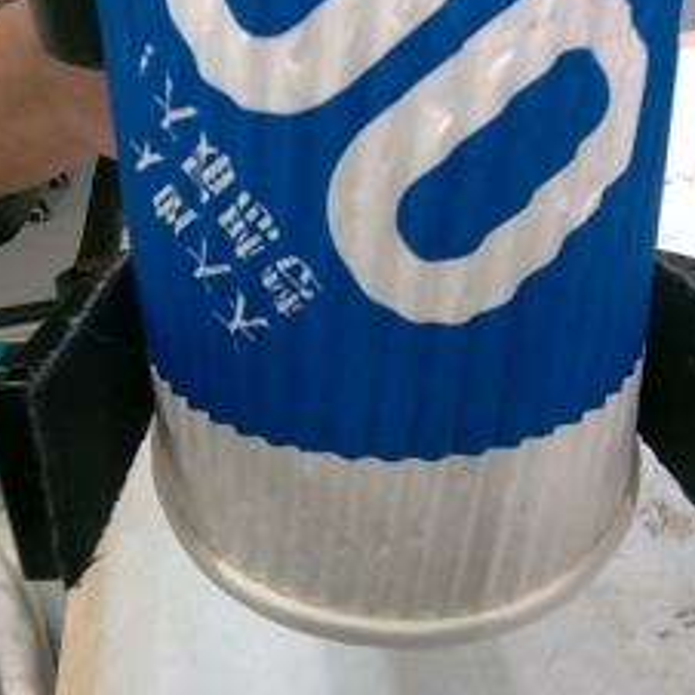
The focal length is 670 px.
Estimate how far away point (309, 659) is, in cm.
18.3
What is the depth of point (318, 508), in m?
0.081
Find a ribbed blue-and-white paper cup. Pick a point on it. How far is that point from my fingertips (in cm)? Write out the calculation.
Where the fingertips would meet: pixel (385, 366), depth ≈ 11.2 cm
Ribbed blue-and-white paper cup: pixel (392, 115), depth ≈ 6.2 cm
Ahead = object depth − fingertip depth = 6.2 − 11.2 = -5.0 cm
Right of the fingertips ≈ -0.3 cm
Down from the fingertips ≈ -2.6 cm
Straight-line distance = √(ahead² + right² + down²) = √((-5.0)² + (-0.3)² + (-2.6)²) = 5.6 cm
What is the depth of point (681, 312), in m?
0.092
